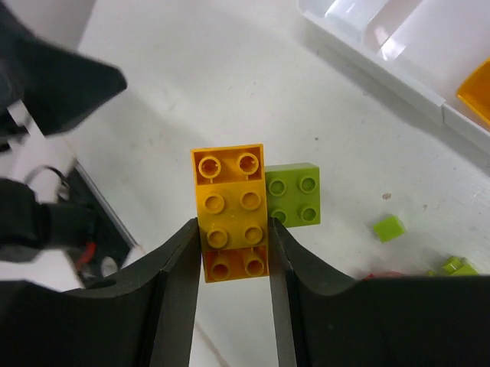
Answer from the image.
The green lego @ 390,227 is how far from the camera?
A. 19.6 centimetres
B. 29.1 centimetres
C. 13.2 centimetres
A. 19.6 centimetres
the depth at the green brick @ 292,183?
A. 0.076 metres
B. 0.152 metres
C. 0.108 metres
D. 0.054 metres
B. 0.152 metres
